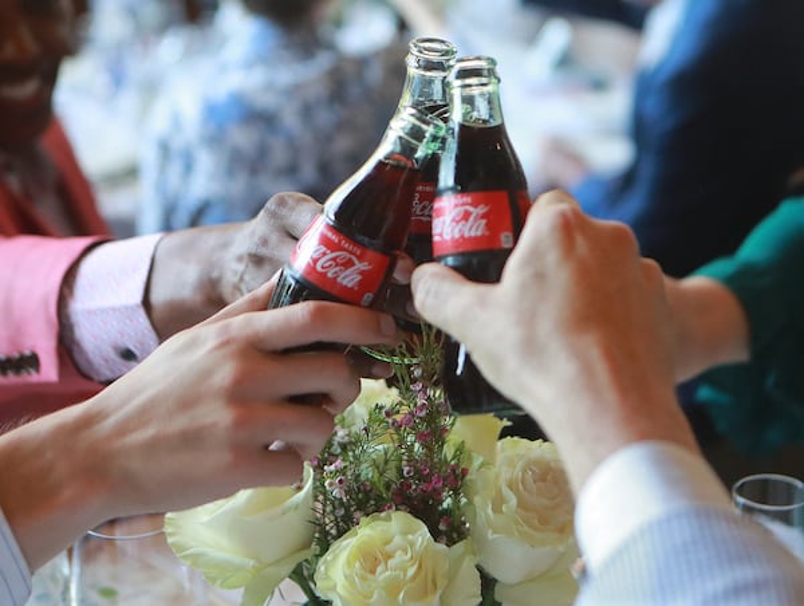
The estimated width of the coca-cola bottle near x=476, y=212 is 4.9 cm.
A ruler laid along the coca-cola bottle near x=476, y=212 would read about 19.0 cm.
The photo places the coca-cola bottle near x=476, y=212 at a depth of 75.6 cm.
